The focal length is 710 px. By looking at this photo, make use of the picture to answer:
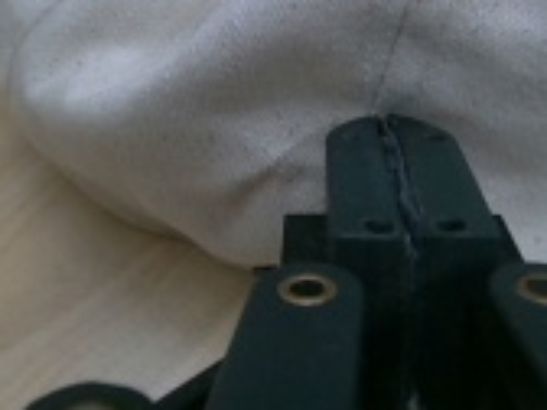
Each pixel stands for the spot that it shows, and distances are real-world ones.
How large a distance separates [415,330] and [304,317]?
18 millimetres

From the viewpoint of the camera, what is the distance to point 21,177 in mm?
164

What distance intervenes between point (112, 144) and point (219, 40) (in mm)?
30

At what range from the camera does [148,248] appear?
0.158 metres

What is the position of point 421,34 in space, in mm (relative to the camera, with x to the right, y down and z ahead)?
(20, -23, 92)

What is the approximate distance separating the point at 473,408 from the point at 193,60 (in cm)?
5.9

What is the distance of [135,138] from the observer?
11.5 cm

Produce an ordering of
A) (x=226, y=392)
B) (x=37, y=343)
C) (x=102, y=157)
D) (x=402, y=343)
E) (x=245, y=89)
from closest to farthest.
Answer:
1. (x=226, y=392)
2. (x=402, y=343)
3. (x=245, y=89)
4. (x=102, y=157)
5. (x=37, y=343)

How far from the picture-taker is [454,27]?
9.5 cm

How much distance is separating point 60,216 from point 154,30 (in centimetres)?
5.7

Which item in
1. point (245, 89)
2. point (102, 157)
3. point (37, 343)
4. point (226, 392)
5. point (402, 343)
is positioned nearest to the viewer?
point (226, 392)

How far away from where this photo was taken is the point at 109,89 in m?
0.118

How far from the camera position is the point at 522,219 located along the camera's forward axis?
0.114 meters

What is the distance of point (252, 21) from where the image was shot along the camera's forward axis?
0.313ft

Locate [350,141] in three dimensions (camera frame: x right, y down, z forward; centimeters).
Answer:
(1.1, -0.9, 9.7)

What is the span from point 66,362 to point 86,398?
0.088 meters

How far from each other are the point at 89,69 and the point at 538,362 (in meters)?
0.092

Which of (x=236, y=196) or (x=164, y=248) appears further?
(x=164, y=248)

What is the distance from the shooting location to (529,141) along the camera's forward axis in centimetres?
10.3

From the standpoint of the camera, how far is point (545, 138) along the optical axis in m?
0.102

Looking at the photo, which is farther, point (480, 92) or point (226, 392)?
point (480, 92)

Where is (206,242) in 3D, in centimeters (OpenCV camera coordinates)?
(-1.3, 0.7, 14.0)
